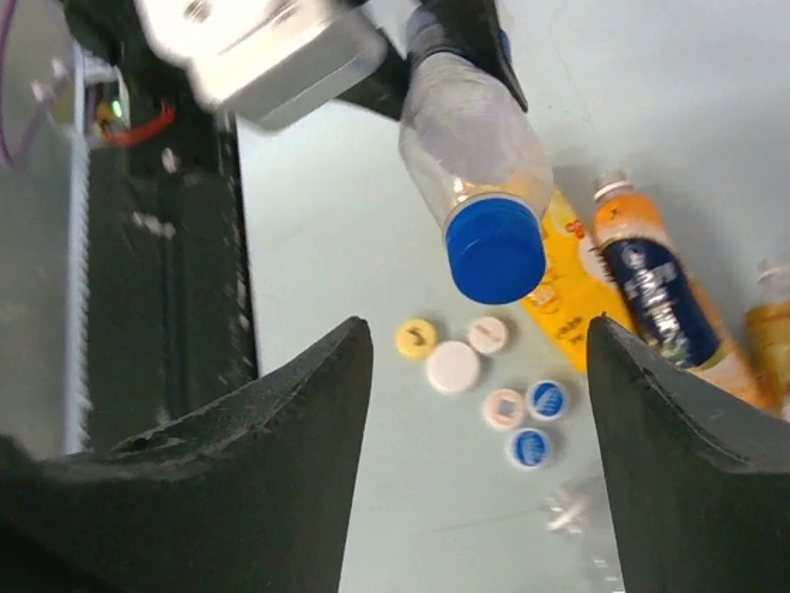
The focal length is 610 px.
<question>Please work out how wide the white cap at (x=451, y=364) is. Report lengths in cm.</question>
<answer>4.0 cm, roughly.</answer>
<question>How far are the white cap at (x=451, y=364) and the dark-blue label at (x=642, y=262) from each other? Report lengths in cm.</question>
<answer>Best guess: 15.9 cm.</answer>
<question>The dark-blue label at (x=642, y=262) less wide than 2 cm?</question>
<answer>no</answer>
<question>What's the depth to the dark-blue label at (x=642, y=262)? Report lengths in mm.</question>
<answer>The camera is 439 mm from the dark-blue label at (x=642, y=262).</answer>
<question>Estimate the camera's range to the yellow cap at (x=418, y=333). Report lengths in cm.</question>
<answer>Estimated at 46.1 cm.</answer>
